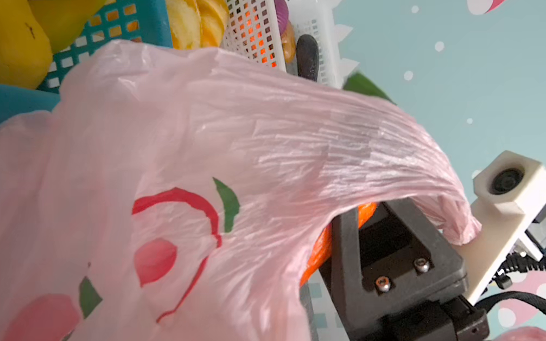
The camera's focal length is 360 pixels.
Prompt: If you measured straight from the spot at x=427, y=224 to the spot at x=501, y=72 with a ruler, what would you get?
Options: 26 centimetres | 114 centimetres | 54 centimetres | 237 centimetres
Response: 54 centimetres

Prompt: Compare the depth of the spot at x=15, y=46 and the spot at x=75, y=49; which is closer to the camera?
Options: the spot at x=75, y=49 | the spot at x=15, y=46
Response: the spot at x=15, y=46

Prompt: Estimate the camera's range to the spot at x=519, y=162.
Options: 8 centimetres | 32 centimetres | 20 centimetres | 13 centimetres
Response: 20 centimetres

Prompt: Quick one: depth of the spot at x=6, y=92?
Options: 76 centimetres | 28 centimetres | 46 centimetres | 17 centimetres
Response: 17 centimetres

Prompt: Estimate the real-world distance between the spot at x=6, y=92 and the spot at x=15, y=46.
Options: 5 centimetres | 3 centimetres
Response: 5 centimetres

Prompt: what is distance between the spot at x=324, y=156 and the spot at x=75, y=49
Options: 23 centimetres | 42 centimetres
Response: 23 centimetres

